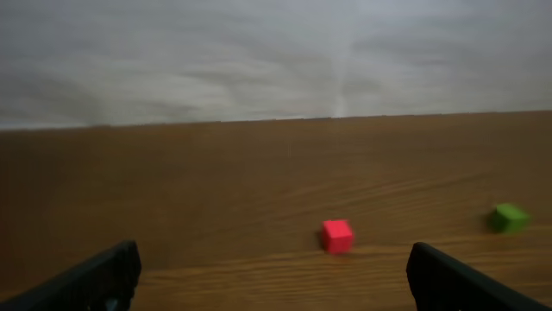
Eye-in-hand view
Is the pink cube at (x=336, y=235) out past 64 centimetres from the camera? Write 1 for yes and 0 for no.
0
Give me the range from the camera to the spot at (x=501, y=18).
Approximately 61 centimetres.
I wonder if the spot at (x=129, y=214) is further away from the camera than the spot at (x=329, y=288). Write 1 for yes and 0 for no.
1
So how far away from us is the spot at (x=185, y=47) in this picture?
The camera is 55 centimetres from the spot at (x=185, y=47).
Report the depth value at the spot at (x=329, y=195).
Roughly 41 centimetres.
